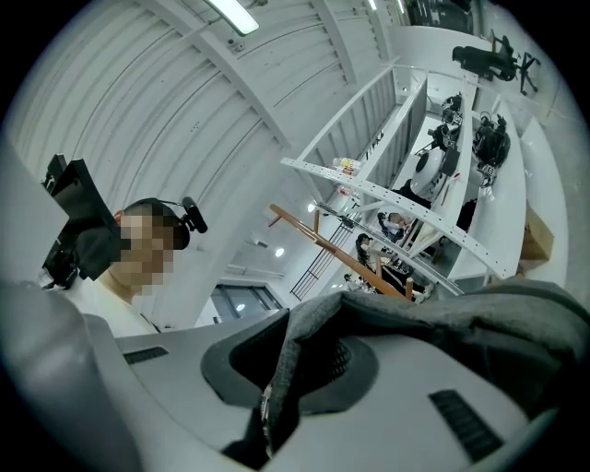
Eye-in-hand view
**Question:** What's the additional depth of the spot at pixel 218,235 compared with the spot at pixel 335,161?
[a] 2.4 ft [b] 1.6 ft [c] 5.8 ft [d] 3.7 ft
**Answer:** [d] 3.7 ft

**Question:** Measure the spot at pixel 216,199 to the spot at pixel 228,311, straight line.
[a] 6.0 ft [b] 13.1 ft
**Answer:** [b] 13.1 ft

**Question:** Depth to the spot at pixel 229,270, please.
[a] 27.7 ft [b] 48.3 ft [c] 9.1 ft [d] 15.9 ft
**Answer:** [d] 15.9 ft

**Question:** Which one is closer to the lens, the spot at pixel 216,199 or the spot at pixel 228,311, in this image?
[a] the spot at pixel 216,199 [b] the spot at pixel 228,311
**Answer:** [a] the spot at pixel 216,199

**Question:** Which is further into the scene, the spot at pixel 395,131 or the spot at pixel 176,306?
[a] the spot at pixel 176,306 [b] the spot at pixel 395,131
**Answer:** [a] the spot at pixel 176,306

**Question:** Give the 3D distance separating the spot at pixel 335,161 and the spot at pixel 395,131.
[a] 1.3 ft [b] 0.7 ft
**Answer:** [a] 1.3 ft

